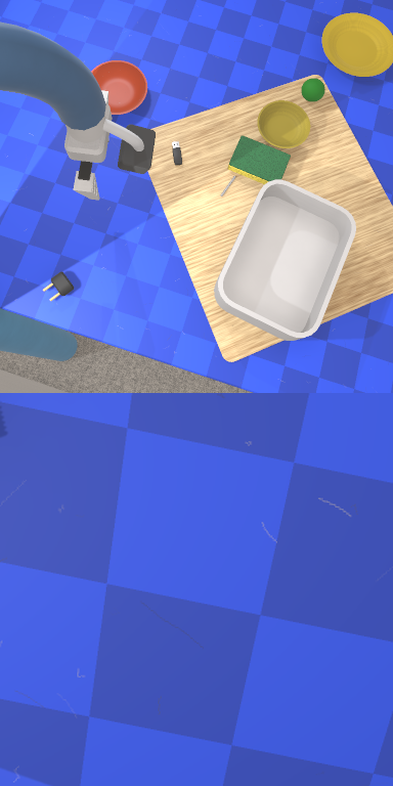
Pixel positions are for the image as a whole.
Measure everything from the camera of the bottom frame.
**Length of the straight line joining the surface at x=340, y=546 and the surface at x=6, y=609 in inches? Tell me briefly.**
The distance is about 4.9 inches.

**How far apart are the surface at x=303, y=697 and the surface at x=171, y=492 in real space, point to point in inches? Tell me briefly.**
It comes to 3.6 inches.

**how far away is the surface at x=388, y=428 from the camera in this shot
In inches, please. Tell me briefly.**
Approximately 8.0 inches.

